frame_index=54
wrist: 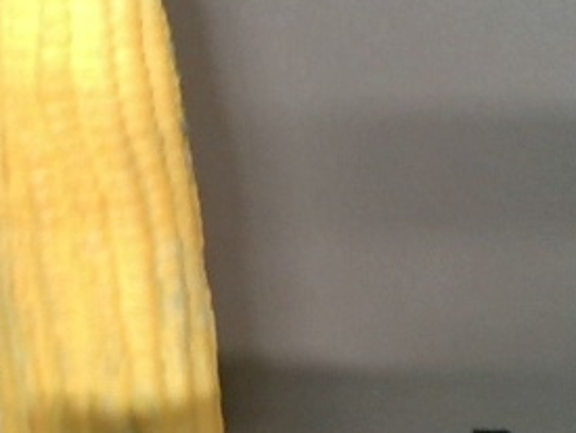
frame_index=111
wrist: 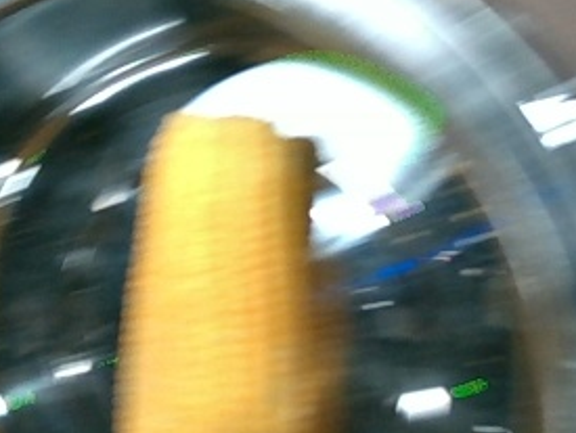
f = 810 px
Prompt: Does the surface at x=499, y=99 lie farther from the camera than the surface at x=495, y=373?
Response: No

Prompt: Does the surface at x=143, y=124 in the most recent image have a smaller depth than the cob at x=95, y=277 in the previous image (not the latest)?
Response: No

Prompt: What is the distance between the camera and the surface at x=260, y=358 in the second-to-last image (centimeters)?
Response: 21.6

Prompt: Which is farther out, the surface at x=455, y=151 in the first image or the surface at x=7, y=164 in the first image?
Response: surface at x=455, y=151 in the first image

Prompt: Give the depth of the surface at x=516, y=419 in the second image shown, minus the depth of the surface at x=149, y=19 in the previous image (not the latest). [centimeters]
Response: 4.3

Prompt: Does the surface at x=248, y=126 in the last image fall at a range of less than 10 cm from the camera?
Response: No

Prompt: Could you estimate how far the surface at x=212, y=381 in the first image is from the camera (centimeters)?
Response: 18.4

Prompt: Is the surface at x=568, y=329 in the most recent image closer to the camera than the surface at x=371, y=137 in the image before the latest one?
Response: Yes

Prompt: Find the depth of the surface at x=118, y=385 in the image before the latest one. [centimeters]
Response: 16.8

